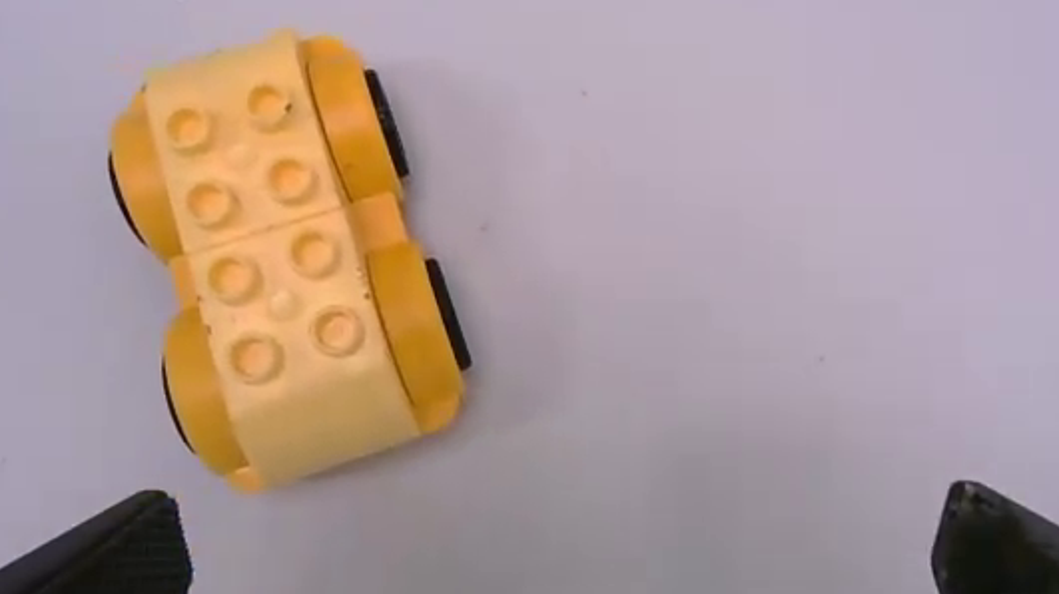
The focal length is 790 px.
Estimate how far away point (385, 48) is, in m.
0.20
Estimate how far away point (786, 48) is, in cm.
21.3
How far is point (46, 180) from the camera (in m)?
0.19
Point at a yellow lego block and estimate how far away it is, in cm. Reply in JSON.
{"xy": [314, 343], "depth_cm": 14.7}
